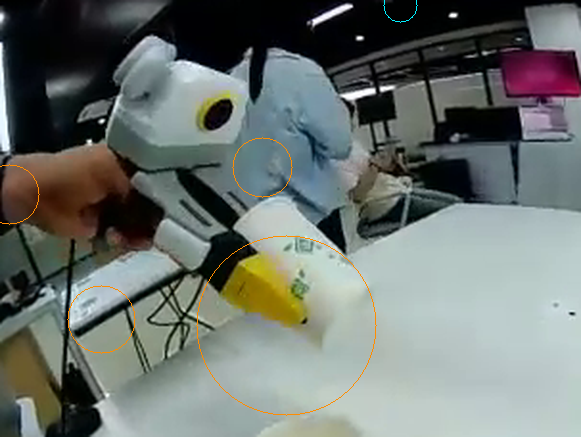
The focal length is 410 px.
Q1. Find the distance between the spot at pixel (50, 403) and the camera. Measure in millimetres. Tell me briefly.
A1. Estimated at 1480 millimeters.

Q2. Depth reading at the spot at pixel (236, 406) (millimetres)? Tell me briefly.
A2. About 424 millimeters.

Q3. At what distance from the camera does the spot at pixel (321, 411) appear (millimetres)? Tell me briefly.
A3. The camera is 377 millimeters from the spot at pixel (321, 411).

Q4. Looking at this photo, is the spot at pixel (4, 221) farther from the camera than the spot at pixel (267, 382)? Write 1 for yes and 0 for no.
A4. 0

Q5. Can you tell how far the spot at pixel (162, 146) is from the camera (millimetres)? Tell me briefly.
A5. Roughly 228 millimeters.

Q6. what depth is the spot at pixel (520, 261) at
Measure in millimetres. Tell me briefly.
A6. The depth is 640 millimeters.

